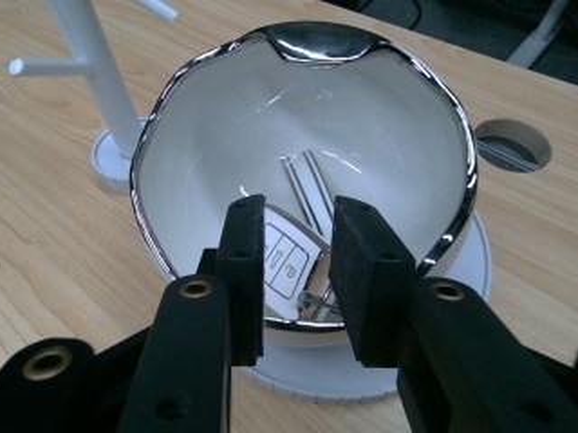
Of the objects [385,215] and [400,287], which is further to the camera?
[385,215]

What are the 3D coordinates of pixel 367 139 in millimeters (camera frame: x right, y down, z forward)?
(38, -37, 194)

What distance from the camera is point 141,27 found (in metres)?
0.362

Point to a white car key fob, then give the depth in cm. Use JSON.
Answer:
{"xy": [280, 258], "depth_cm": 16.3}

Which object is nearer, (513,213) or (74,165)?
(513,213)

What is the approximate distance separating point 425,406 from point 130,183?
0.407ft

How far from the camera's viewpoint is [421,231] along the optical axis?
6.18 inches

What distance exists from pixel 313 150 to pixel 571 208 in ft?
0.539

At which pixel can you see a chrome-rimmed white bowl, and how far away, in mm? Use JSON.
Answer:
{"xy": [316, 36], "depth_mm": 146}

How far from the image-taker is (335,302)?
0.479 feet

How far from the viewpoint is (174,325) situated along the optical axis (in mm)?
61

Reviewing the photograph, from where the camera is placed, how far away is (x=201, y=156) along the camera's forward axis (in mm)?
188

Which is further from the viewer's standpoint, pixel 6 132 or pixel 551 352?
pixel 6 132

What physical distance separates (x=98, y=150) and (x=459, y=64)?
11.19 inches

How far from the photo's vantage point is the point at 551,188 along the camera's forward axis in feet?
0.831

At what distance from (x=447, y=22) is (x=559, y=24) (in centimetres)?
35.3

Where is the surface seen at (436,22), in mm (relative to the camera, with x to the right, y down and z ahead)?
(555, -735, 1511)

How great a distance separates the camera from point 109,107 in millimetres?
222

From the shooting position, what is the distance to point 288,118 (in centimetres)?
20.5
